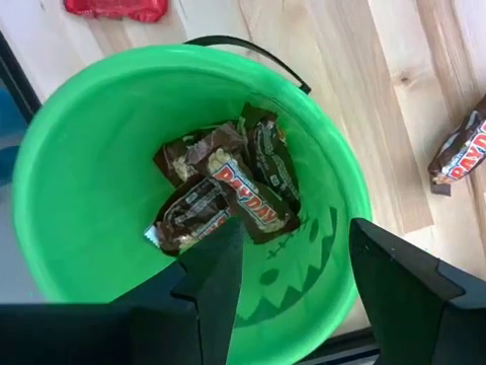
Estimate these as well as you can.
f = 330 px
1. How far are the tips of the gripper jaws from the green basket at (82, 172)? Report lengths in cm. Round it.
14
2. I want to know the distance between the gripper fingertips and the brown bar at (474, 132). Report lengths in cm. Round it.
19
